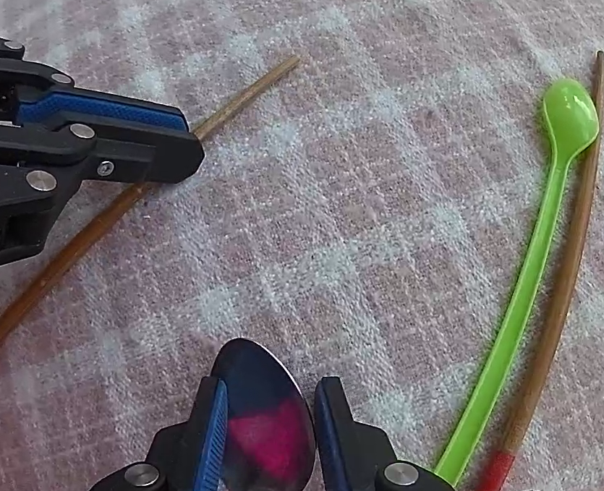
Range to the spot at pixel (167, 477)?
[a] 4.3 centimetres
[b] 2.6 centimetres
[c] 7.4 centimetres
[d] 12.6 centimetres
[c] 7.4 centimetres
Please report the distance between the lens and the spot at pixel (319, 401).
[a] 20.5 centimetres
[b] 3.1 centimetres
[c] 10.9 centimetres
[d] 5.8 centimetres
[c] 10.9 centimetres
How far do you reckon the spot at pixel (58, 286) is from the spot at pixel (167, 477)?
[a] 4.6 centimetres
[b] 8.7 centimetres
[b] 8.7 centimetres
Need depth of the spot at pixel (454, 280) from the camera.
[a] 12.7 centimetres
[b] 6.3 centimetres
[a] 12.7 centimetres
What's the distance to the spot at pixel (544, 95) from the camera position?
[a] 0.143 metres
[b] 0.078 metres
[a] 0.143 metres
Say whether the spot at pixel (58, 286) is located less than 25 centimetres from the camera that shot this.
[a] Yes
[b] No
[a] Yes
